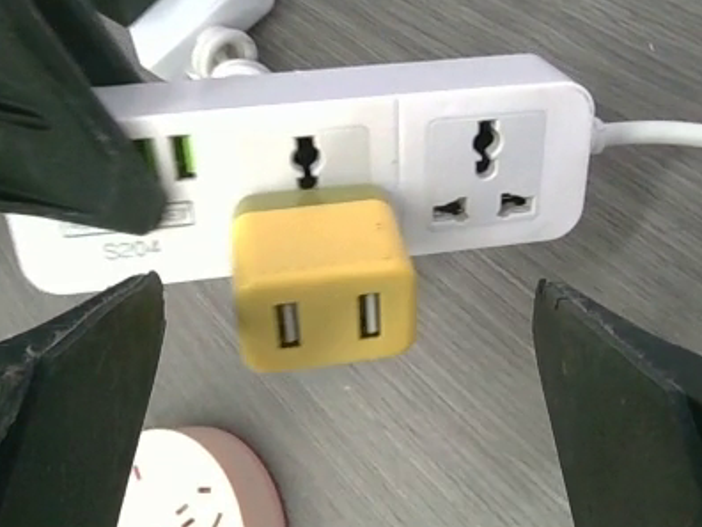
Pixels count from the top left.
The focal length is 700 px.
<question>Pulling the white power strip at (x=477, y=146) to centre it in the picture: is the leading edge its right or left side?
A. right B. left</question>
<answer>B.</answer>
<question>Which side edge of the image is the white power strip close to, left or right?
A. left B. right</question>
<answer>B.</answer>
